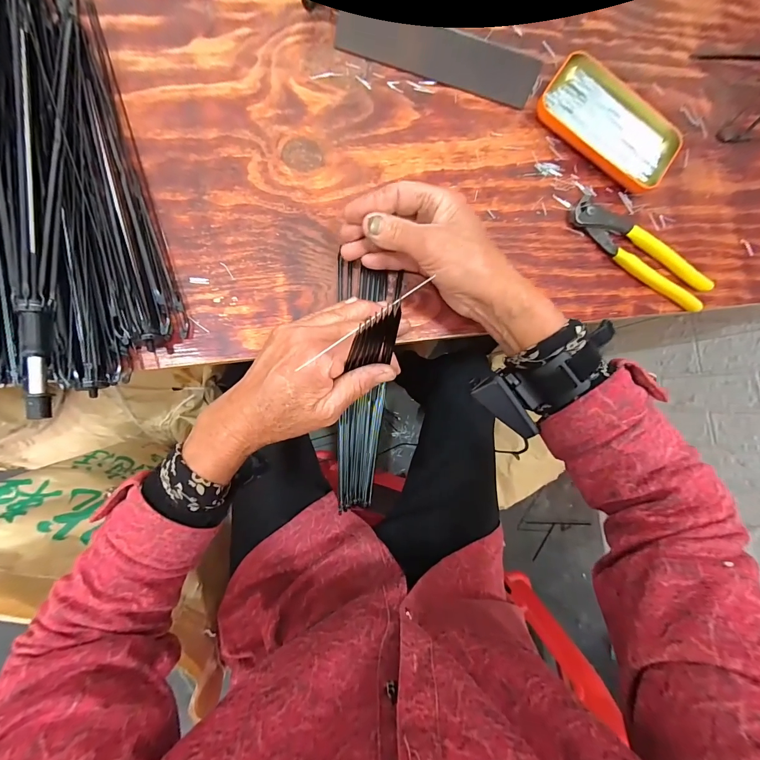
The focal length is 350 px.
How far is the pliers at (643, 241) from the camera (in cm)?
35.2
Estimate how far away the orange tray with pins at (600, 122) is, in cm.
35.5
